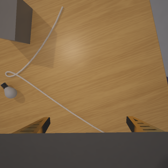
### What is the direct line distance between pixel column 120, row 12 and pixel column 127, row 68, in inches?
4.7 inches

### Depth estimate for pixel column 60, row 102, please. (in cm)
30.8 centimeters

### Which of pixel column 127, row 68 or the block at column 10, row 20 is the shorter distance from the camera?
The block at column 10, row 20

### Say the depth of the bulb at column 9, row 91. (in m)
0.282 meters

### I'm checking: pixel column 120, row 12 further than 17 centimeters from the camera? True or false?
True

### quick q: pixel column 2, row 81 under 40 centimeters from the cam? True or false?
True

